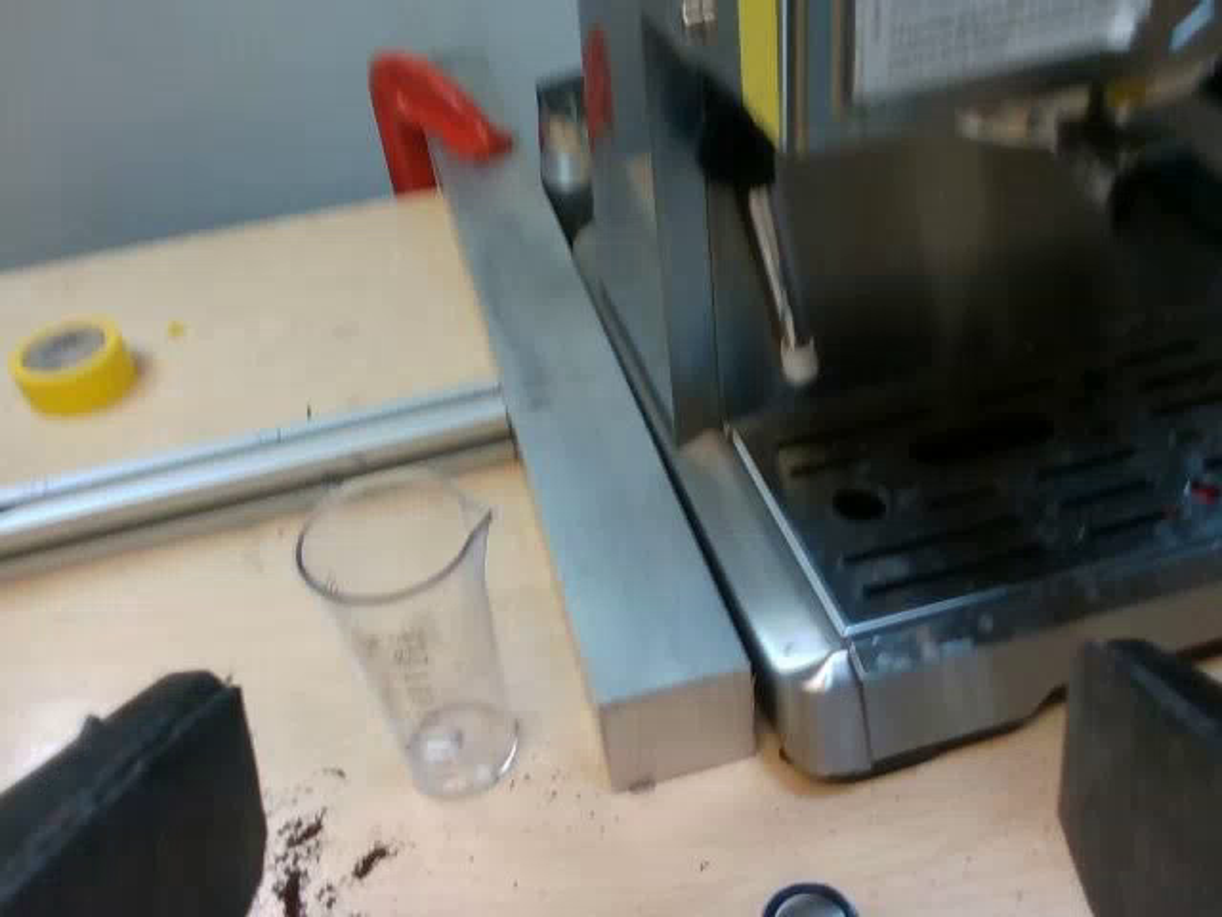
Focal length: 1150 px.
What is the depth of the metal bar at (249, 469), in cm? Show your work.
Physical size ~ 2.4 cm
Endpoints: (244, 447), (256, 499)
Size in the image = sqrt((256 - 244)**2 + (499 - 447)**2) = 53 px
Distance from the camera = focal length * physical size / size in the image = 1150 * 2.4 / 53 = 52.1 cm
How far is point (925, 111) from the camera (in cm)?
24.4
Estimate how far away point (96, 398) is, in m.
0.57
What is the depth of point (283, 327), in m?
0.61
